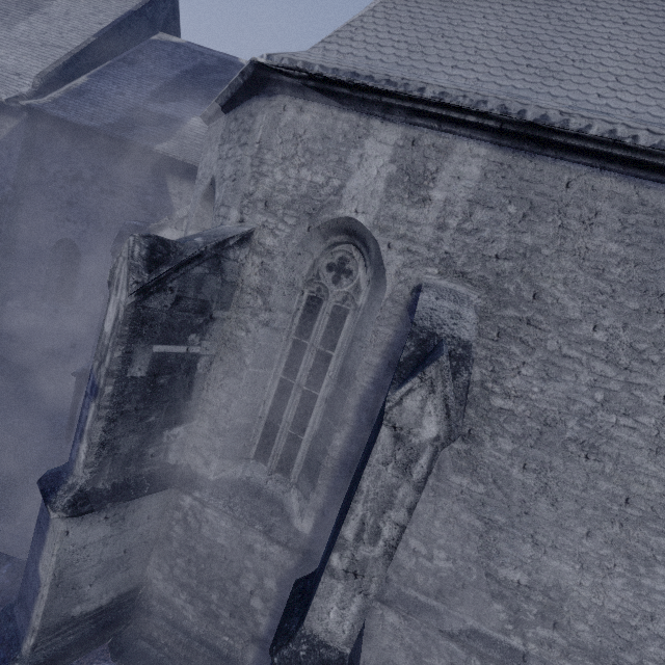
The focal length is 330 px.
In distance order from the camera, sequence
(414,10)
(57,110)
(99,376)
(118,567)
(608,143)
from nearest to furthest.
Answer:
1. (608,143)
2. (99,376)
3. (118,567)
4. (414,10)
5. (57,110)

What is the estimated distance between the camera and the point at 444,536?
389cm

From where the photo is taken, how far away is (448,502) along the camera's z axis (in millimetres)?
3850

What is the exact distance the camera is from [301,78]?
12.2ft

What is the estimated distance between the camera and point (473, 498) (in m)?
3.78

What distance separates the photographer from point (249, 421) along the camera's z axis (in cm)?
461

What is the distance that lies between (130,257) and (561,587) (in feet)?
18.9

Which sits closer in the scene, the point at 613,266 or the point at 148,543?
the point at 613,266

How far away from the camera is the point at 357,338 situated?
4.09 metres

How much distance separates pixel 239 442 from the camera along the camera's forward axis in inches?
183

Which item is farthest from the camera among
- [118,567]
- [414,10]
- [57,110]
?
[57,110]

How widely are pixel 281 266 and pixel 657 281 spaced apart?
3.90 metres

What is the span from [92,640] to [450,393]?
5.73 m

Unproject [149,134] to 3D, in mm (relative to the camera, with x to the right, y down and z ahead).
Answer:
(-4964, -5358, 9000)

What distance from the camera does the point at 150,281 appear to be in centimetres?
342

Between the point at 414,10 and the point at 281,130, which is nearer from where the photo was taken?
the point at 281,130

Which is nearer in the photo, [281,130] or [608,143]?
[608,143]

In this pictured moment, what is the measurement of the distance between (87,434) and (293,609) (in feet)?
9.51

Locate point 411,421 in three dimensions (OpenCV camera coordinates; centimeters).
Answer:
(65, 72, 271)

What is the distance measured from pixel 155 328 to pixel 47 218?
914 cm

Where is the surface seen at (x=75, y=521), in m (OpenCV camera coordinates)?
(-2.88, 2.11, 3.72)

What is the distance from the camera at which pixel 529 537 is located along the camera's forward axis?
12.0ft

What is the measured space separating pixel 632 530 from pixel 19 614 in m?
7.19
